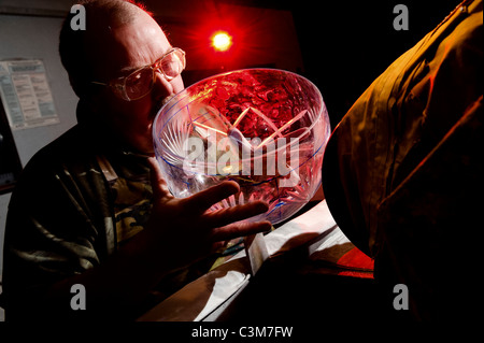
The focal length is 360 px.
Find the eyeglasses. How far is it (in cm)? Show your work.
Position in the image: (147, 75)
Edge pixels: (114, 93), (184, 57)
Size in the image = √((184 - 114)² + (93 - 57)²) = 79 px
Actual size ≈ 12.0 cm
Distance from the camera = focal length · actual size / size in the image = 360 · 12.0 / 79 = 54.7 cm
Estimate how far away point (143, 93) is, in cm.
55.0
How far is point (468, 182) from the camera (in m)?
0.23
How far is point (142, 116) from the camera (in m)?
0.57
